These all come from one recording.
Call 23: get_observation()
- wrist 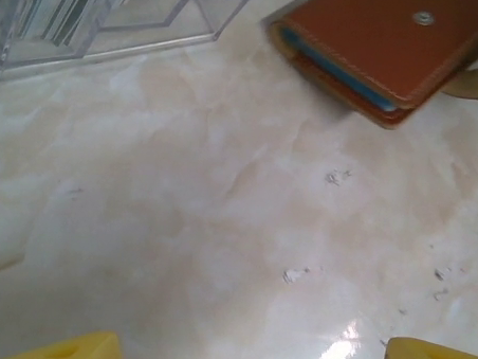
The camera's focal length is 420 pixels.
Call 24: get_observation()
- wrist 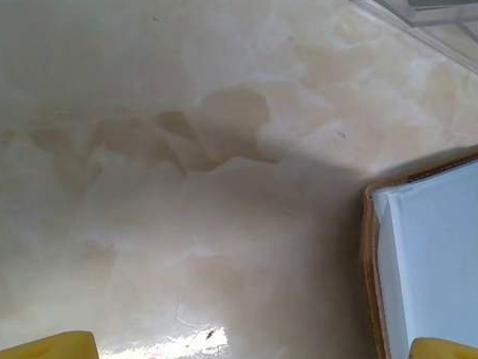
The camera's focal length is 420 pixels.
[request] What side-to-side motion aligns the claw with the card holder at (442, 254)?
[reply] 8.4 cm to the right
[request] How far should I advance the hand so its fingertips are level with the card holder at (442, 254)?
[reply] 8.7 cm
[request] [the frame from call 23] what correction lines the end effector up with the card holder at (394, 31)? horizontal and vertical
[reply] 6.5 cm to the right, then 6.0 cm up
